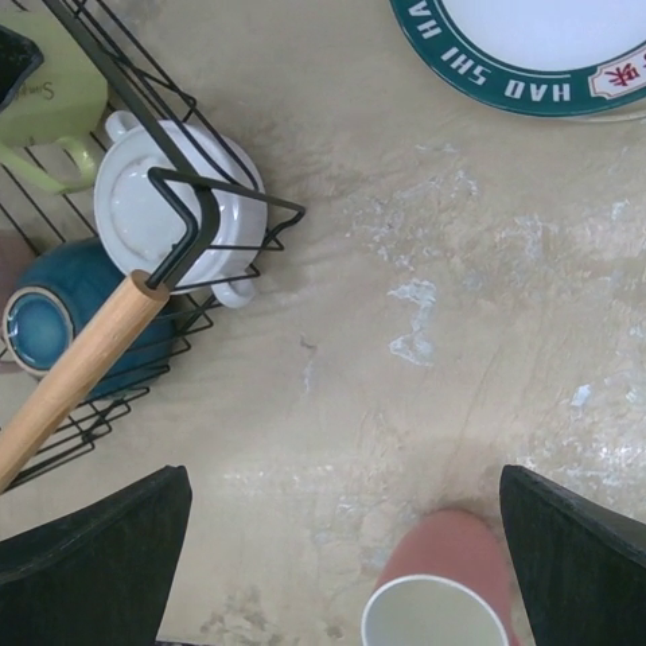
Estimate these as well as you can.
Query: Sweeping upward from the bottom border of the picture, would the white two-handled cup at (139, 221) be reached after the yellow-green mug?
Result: no
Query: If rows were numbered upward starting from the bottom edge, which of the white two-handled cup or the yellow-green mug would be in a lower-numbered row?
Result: the white two-handled cup
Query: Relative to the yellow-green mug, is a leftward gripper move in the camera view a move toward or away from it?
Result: toward
